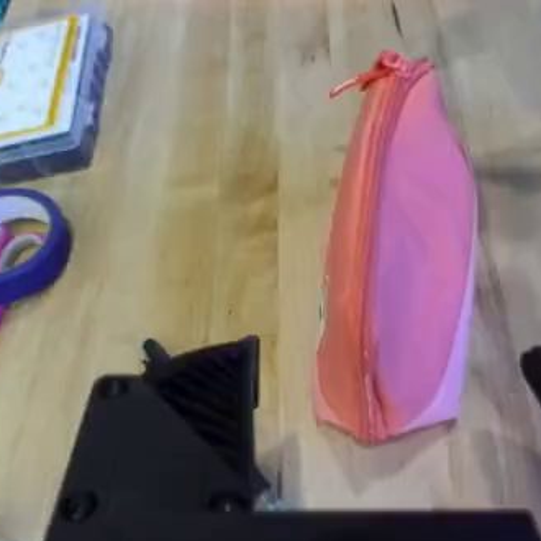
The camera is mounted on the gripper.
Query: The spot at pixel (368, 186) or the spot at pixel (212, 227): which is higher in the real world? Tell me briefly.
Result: The spot at pixel (368, 186) is higher.
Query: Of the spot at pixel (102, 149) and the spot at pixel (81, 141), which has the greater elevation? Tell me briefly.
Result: The spot at pixel (81, 141) is higher.
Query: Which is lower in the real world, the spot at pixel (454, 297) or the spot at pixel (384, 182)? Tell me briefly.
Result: It's the spot at pixel (454, 297).
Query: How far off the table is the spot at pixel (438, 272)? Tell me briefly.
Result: It's 68 mm up.
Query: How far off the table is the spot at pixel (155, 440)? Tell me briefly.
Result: It's 235 mm up.
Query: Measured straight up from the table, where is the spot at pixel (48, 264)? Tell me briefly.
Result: Its height is 17 mm.
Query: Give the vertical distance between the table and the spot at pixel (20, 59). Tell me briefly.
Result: Its height is 38 mm.
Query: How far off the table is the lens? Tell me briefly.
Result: The camera is at 324 mm.
